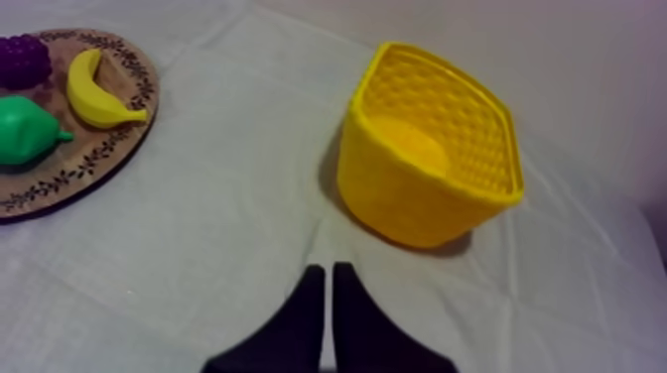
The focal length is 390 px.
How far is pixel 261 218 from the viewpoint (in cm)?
33.5

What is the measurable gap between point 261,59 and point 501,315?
429mm

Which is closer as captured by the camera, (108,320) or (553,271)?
(108,320)

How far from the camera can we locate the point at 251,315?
27.7 cm

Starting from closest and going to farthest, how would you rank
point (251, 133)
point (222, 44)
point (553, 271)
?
point (251, 133)
point (553, 271)
point (222, 44)

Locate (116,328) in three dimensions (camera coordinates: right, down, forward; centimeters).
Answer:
(-16.3, 10.1, 22.8)

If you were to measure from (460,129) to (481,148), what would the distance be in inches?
1.76

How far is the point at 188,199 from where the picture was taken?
31.9 cm

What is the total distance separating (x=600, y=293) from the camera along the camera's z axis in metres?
0.445

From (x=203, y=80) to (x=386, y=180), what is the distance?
259 mm

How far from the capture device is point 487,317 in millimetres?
354

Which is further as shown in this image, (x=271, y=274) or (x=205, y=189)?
(x=205, y=189)

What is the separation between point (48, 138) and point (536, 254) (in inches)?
21.86

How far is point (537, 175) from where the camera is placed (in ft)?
1.843

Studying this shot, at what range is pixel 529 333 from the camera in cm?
35.9

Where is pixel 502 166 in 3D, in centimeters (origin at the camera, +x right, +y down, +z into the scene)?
(16.7, -2.3, 38.4)

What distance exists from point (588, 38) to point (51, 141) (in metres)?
0.747

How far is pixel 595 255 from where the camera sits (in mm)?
494

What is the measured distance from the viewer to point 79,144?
0.303 metres

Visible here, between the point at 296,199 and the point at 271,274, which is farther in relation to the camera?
the point at 296,199

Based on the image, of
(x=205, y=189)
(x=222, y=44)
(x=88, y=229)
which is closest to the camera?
(x=88, y=229)

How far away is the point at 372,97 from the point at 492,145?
0.155m

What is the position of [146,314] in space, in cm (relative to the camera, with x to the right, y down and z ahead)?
(-14.4, 9.3, 24.4)
